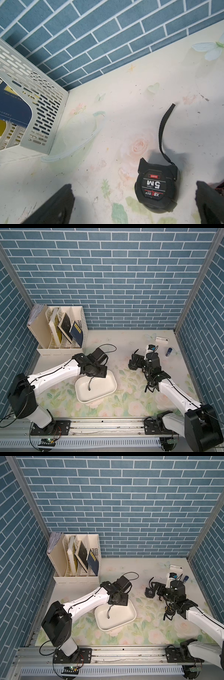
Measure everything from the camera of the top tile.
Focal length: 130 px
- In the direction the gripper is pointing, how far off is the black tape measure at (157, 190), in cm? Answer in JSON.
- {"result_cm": 6.3}
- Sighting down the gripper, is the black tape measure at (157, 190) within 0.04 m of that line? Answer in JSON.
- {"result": false}
